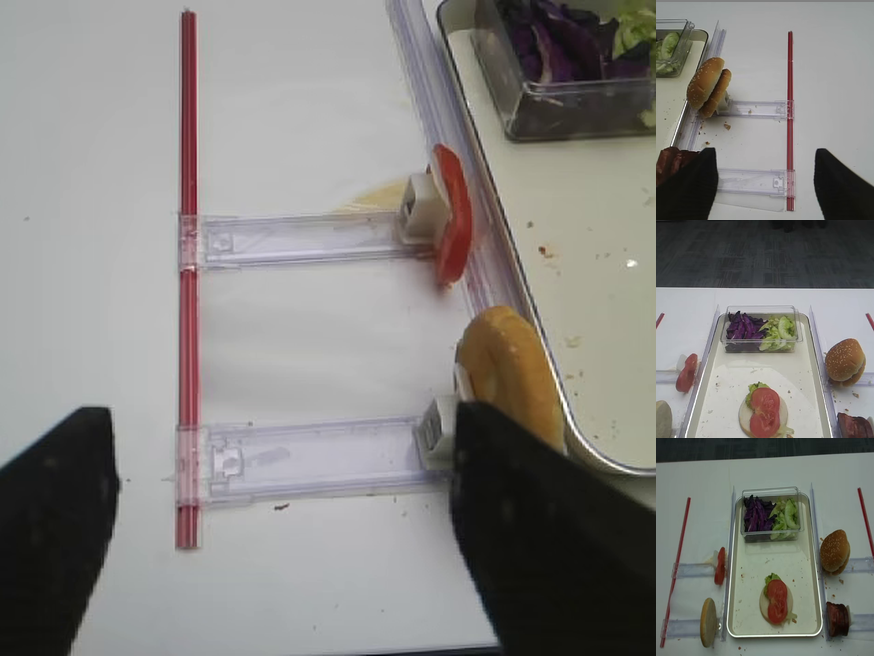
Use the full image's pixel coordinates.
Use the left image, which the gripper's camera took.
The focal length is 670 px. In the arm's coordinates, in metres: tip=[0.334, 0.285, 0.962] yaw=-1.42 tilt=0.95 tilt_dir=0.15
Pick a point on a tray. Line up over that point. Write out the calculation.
Tray: at (607, 458)
Spot straight below the gripper: (274, 616)
Offset right in the picture: about 0.153 m
Offset up in the picture: about 0.063 m
Picture right, in the arm's axes = (cos(yaw), sin(yaw)) = (cos(-1.42), sin(-1.42)) = (0.150, -0.989)
Picture up, in the arm's axes = (-sin(yaw), cos(yaw)) = (0.989, 0.150)
Move = offset right * picture right + offset up * picture up = 0.153 * (0.150, -0.989) + 0.063 * (0.989, 0.150) = (0.085, -0.142) m
Goal = tip + move = (0.334, 0.285) + (0.085, -0.142) = (0.419, 0.143) m
Distance to move = sqrt(0.085^2 + (-0.142)^2) = 0.165 m
Lined up to begin with (within 0.02 m)? 0.165 >= 0.02, so no
